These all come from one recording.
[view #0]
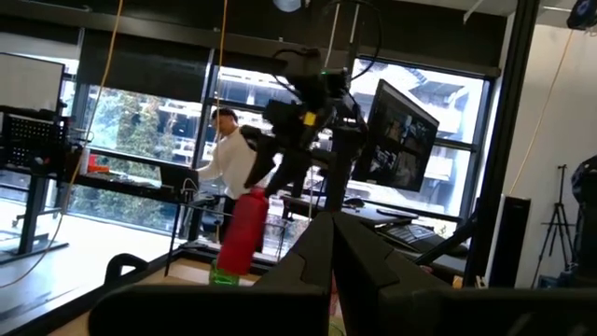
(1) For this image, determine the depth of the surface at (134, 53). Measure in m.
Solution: 3.25m.
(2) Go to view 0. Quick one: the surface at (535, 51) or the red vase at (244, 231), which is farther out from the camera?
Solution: The surface at (535, 51) is deeper.
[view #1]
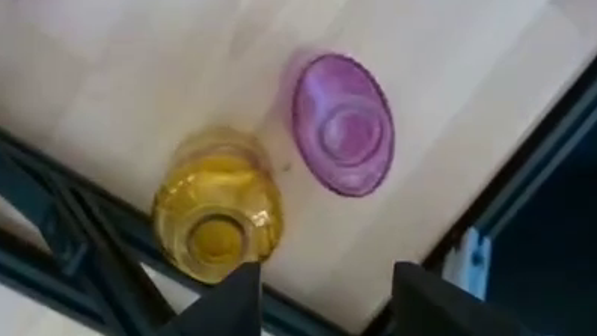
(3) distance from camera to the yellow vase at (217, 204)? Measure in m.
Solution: It's 0.21m away.
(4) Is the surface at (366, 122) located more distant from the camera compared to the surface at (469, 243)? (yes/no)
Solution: no
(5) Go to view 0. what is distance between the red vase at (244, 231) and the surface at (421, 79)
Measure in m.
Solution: Somewhere around 3.35m.
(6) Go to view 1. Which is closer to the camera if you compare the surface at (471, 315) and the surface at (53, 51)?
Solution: It looks like the surface at (471, 315) is nearer.
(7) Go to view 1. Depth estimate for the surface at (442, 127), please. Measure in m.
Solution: Looks like 0.31m.
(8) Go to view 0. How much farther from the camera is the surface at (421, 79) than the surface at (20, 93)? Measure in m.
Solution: That's about 1.18m.
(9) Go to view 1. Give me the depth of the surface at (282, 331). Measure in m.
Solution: The camera is 0.33m from the surface at (282, 331).
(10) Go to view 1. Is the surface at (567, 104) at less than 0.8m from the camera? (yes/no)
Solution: yes
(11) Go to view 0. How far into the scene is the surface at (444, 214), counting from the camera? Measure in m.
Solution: Estimated at 3.40m.
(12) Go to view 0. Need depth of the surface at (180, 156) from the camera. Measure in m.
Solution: I'd estimate 3.30m.
